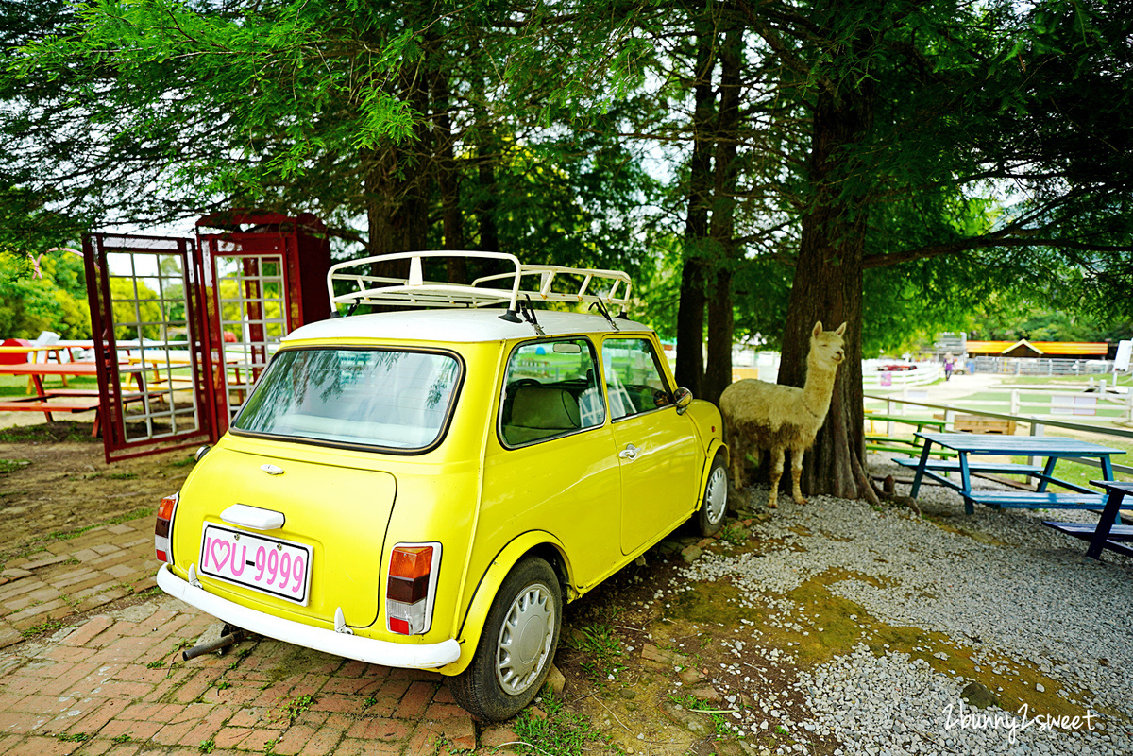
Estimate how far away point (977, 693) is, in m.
3.10
